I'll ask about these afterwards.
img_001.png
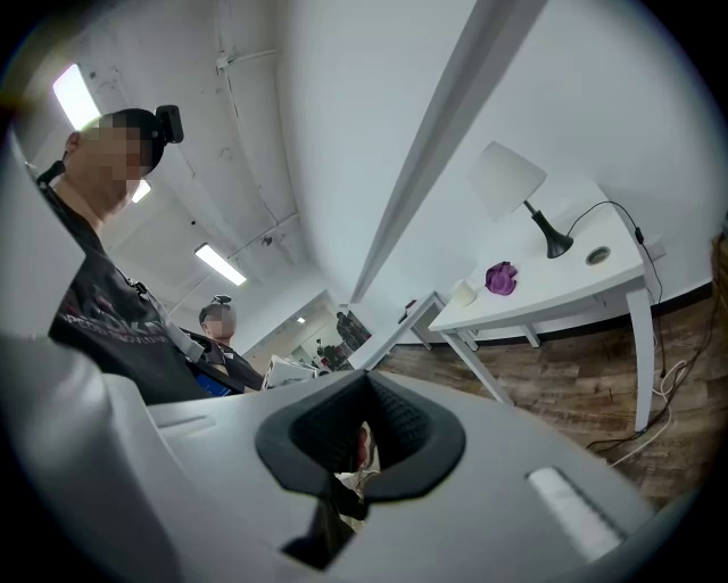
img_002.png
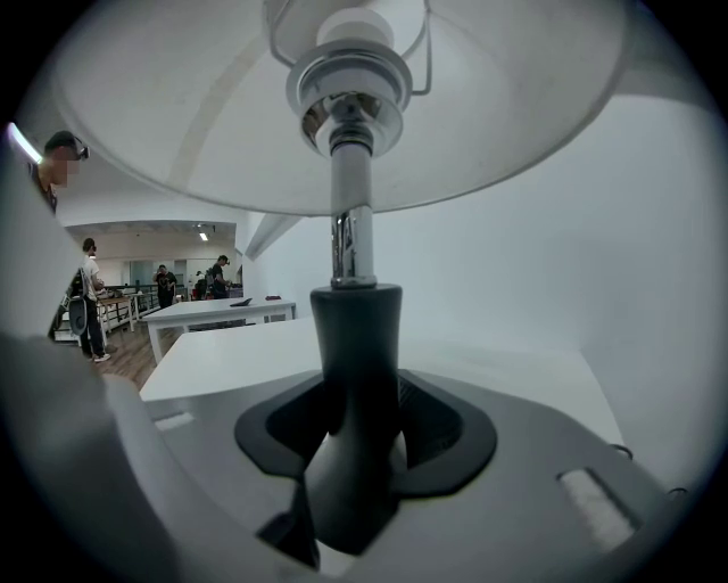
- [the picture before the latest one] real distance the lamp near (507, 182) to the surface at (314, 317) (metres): 4.8
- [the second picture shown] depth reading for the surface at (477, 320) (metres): 0.3
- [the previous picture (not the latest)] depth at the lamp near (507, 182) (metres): 0.3
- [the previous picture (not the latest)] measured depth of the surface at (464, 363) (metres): 1.5
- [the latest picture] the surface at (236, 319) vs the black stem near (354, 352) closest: black stem near (354, 352)
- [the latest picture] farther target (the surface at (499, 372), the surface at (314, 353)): surface at (314, 353)
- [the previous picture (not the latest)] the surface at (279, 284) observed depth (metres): 3.8
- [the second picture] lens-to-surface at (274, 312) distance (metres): 1.1
